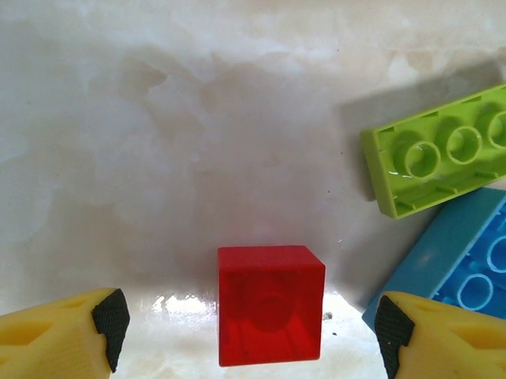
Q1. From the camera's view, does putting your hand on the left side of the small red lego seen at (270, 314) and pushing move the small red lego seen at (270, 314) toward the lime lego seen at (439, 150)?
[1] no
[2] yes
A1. 2

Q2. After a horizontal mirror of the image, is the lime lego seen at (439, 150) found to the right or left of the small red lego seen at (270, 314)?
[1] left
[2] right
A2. 1

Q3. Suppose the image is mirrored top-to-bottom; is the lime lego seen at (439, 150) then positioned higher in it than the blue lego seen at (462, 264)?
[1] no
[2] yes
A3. 1

